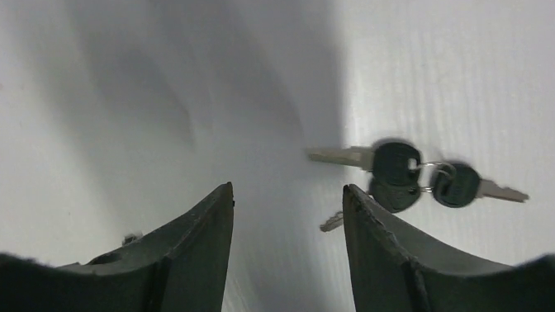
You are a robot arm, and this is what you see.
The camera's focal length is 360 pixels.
How deep is the key at pixel [454, 191] relative to the fingertips, in the gripper's pointing direction? Tell me briefly.
Answer:
0.015m from the fingertips.
Does the direction the gripper faces take it within 0.04m of the key at pixel [454, 191]? Write 1 for yes and 0 for no.
Answer:
0
